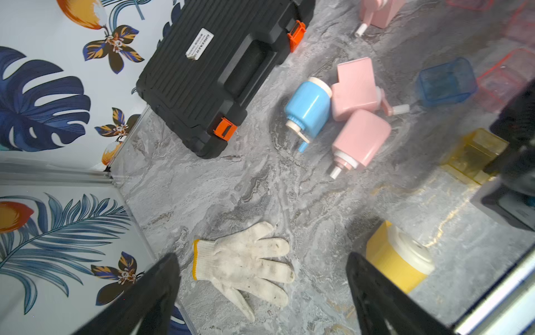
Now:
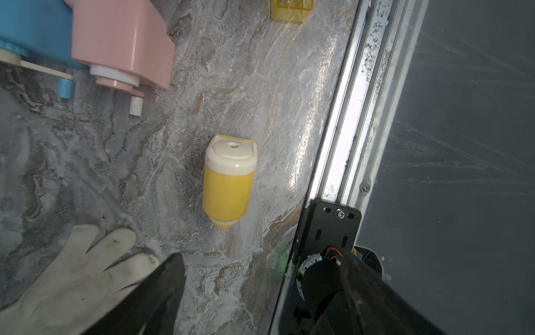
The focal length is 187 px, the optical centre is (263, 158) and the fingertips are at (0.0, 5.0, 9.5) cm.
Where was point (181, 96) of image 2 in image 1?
[365, 178]
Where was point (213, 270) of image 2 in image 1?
[328, 319]
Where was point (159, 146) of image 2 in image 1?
[333, 202]
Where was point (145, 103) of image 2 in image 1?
[340, 173]
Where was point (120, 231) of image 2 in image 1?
[282, 240]
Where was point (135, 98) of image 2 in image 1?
[337, 168]
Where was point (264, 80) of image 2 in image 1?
[445, 198]
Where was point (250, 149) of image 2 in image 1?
[430, 256]
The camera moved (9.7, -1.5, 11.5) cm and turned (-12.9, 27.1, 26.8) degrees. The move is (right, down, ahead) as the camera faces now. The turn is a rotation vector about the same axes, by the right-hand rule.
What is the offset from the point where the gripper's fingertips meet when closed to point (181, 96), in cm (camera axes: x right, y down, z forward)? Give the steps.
Same point in image 1: (365, 178)
Lens distortion: small
Corrected for the turn = (365, 178) rotated by (12.9, -27.1, -26.8) degrees = (260, 113)
Shift in x = 260 − 181 = 79 px
Pixels from centre = 260 − 263 = -3 px
Depth = (focal length × move right − pixels from centre × move ahead) ÷ shift = (187 × 9.7 − (-3) × 11.5) ÷ 79 = (1813.9 − (-34.5)) ÷ 79 = 1848.4 ÷ 79 = 23.4 cm
Right of the camera ≈ -10.2 cm
Down from the camera ≈ -7.2 cm
From the fingertips = (right, down, depth) − fingertips = (-10.2, -7.2, 23.4) − (0.0, 5.0, 9.5) = (-10.2, -12.2, 13.9) cm
If I closed now, would that point be between the fingertips? no
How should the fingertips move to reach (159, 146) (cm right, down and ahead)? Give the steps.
Same point in image 1: (333, 202)
Lens distortion: small
Corrected for the turn = (333, 202) rotated by (12.9, -27.1, -26.8) degrees = (246, 145)
Shift in x = 246 − 159 = 87 px
Pixels from centre = 246 − 263 = -17 px
Depth = (focal length × move right − pixels from centre × move ahead) ÷ shift = (187 × 9.7 − (-17) × 11.5) ÷ 87 = (1813.9 − (-195.5)) ÷ 87 = 2009.4 ÷ 87 = 23.1 cm
Right of the camera = (x − centre x) × depth ÷ focal length = (159 − 263) × 23.1 ÷ 187 = -12.8 cm
Down from the camera = (y − centre y) × depth ÷ focal length = (146 − 158) × 23.1 ÷ 187 = -1.5 cm
From the fingertips = (right, down, depth) − fingertips = (-12.8, -1.5, 23.1) − (0.0, 5.0, 9.5) = (-12.8, -6.5, 13.6) cm
If I closed now, would that point be between the fingertips? no
